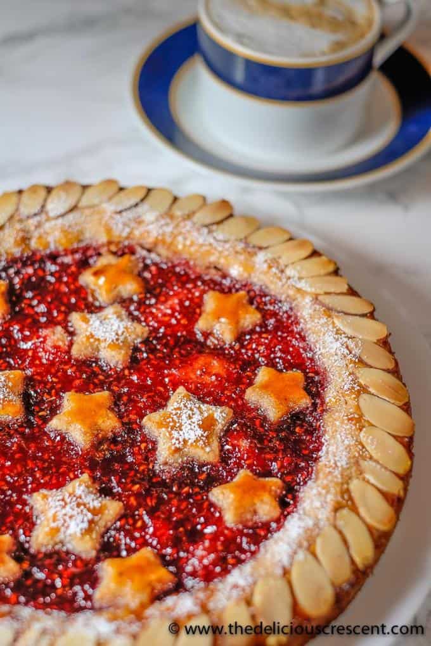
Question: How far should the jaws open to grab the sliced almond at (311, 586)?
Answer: 13 millimeters.

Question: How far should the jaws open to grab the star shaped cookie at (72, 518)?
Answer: 33 millimeters.

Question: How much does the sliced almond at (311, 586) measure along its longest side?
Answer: 22 millimeters.

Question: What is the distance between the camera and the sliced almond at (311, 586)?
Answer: 391 millimeters.

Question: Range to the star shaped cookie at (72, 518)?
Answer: 407 millimeters.

